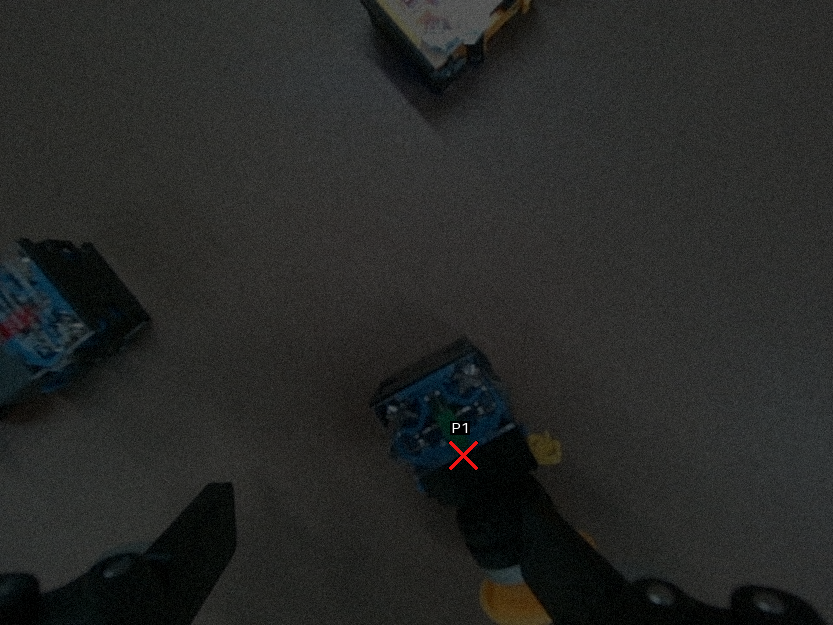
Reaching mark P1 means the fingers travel 22 millimeters to the right, 25 millimeters up and 27 millimeters back.
